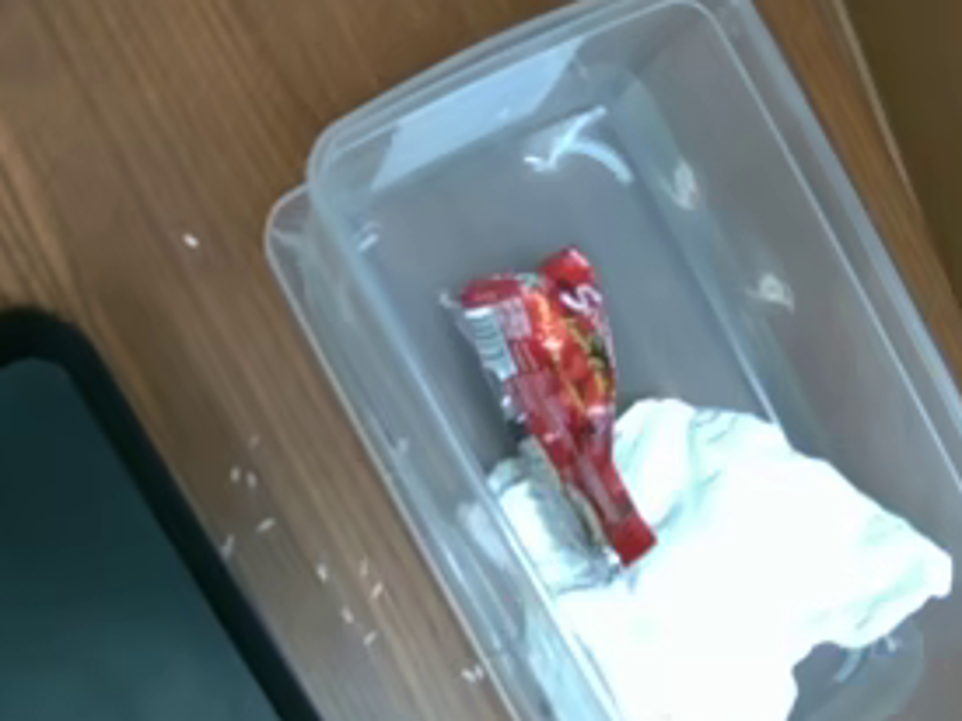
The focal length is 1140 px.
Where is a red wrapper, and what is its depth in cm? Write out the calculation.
Location: (540, 330)
Edges: (520, 273), (617, 554)
Apparent span = sqrt((617 - 520)^2 + (554 - 273)^2) = 297 px
Actual span: about 12.3 cm
Depth = focal length * actual span / apparent span = 1140 * 12.3 / 297 = 47.2 cm
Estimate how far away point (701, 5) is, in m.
0.425
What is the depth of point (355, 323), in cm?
45.5
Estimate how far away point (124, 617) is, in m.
0.425
